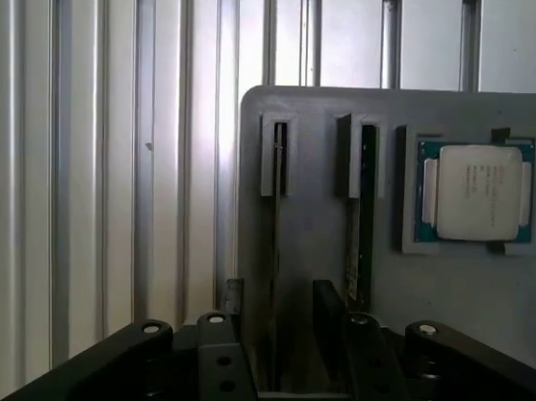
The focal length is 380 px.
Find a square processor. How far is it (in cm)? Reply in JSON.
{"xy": [472, 187], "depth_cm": 16.6}
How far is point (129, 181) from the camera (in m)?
0.19
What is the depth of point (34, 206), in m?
0.18
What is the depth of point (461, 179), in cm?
16.6
